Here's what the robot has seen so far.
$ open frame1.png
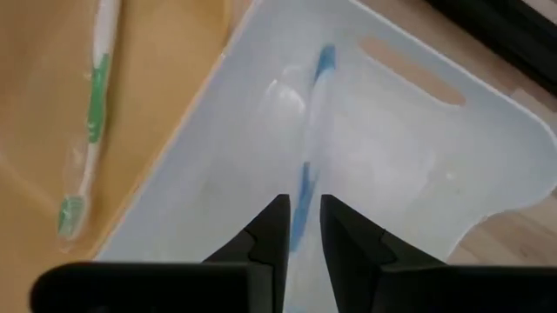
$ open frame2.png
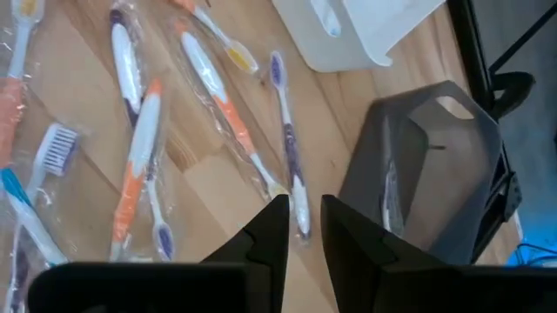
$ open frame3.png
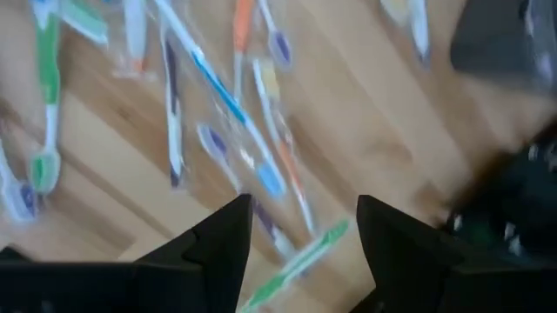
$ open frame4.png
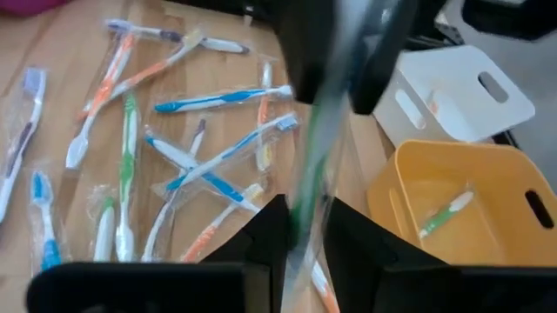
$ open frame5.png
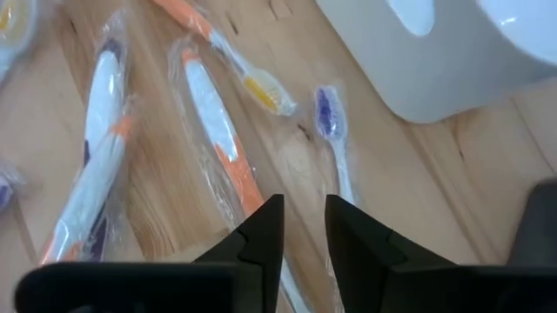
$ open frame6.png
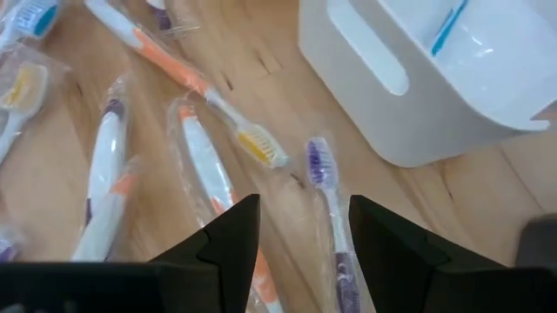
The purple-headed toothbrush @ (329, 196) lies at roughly 0.162 metres from the camera.
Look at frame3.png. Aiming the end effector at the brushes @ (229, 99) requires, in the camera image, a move up.
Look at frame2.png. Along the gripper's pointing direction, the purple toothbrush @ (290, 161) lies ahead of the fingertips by 0.159 metres.
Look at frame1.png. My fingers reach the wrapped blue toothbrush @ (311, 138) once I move 0.010 metres to the right, 0.003 metres up and 0.080 metres forward.
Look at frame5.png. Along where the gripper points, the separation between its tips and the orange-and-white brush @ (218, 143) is 0.044 metres.
